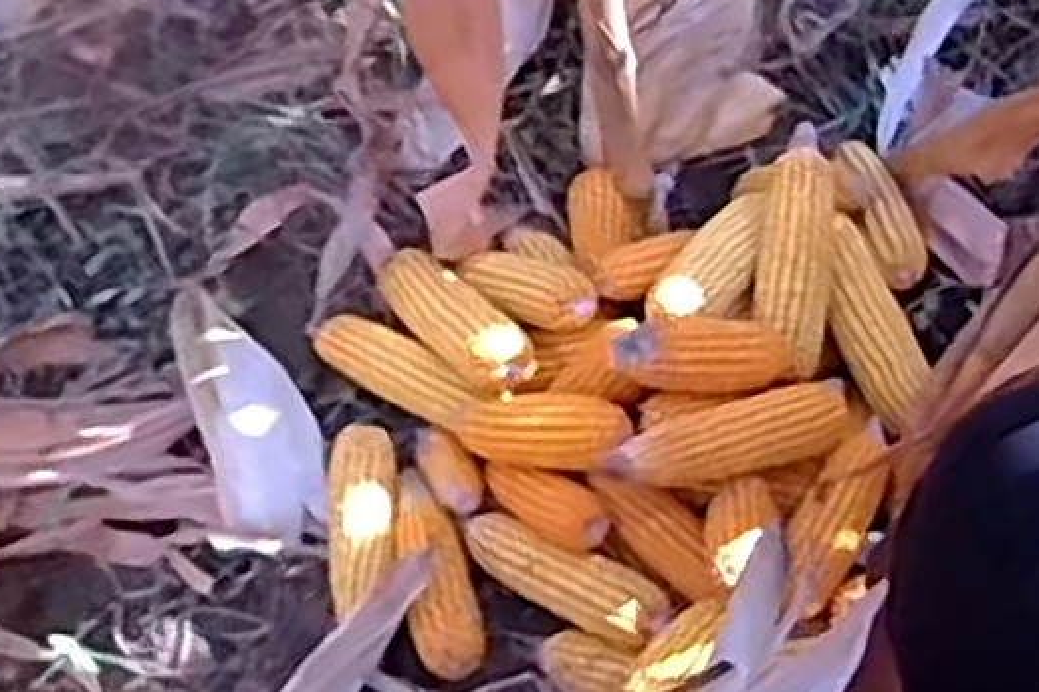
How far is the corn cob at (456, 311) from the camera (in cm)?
104.8
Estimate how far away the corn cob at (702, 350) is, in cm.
94.2
